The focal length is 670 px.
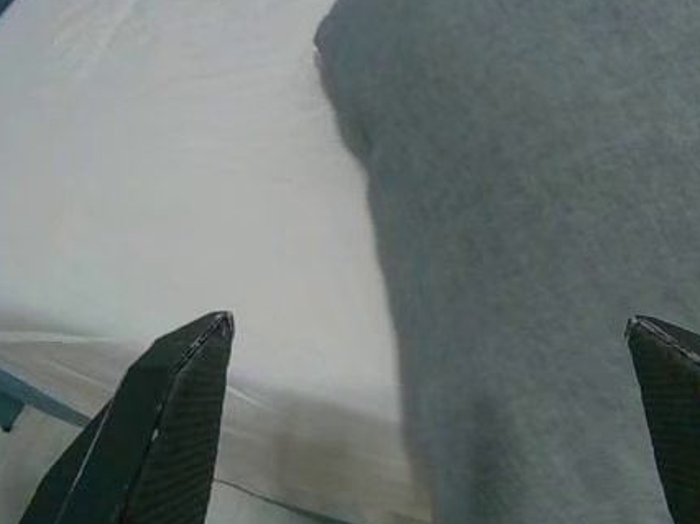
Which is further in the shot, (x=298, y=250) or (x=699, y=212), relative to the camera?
(x=298, y=250)

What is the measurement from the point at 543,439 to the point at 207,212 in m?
0.29

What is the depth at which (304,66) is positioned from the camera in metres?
0.51

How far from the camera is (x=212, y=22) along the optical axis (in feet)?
1.93

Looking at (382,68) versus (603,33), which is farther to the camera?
(382,68)

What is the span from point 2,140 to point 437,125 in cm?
45.3

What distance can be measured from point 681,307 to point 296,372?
0.21 metres

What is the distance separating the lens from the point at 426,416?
272mm

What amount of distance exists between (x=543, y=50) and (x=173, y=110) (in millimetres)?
359

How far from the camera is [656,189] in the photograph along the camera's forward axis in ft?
0.67

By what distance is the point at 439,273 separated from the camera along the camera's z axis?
0.27 metres

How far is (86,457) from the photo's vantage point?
0.08 meters

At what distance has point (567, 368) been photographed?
0.22 m

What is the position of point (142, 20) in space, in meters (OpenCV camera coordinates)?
(-0.195, -0.227, 0.626)

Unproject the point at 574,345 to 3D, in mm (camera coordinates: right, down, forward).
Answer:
(73, 27, 215)

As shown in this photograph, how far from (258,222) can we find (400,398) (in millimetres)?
158

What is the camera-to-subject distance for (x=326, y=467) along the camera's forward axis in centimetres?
37.6

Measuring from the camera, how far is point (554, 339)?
0.22 meters

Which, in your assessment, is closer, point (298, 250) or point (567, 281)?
point (567, 281)

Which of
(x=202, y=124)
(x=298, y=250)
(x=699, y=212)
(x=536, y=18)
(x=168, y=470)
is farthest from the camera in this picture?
(x=202, y=124)

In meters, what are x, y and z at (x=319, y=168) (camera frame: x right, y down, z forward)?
(-0.020, -0.062, 0.437)

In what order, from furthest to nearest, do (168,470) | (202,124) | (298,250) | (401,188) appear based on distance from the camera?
1. (202,124)
2. (298,250)
3. (401,188)
4. (168,470)
